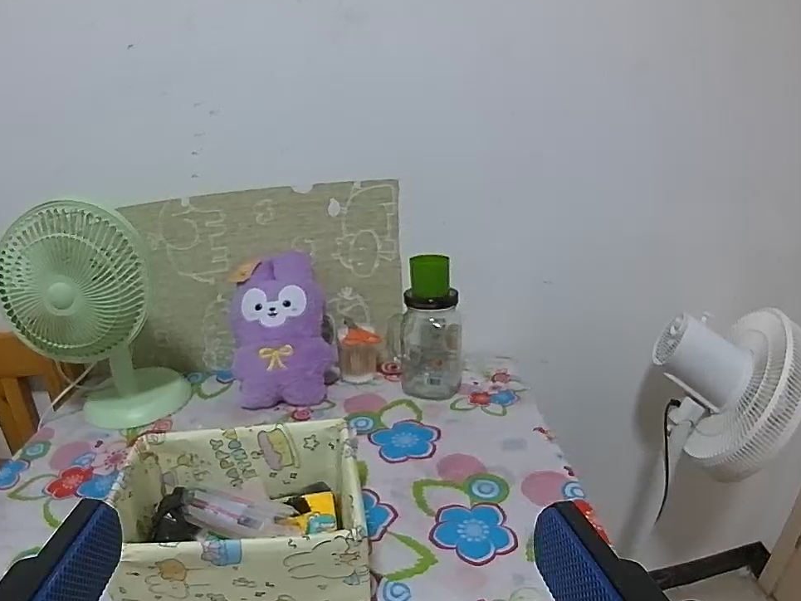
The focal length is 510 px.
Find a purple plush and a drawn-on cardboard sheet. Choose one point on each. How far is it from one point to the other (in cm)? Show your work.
Purple plush: pixel (281, 355), depth ~ 68.0 cm
Drawn-on cardboard sheet: pixel (346, 224), depth ~ 74.0 cm
Gap across the image ~ 21.5 cm
Depth gap = 74.0 - 68.0 = 6.0 cm
Total distance = sqrt(gap across the image**2 + depth gap**2) = sqrt(21.5**2 + 6.0**2) = 22.3 cm
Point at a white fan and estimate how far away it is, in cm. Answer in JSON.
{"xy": [747, 381], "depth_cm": 57.5}
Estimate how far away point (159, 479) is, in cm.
45.9
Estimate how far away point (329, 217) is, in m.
0.74
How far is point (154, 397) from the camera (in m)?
0.72
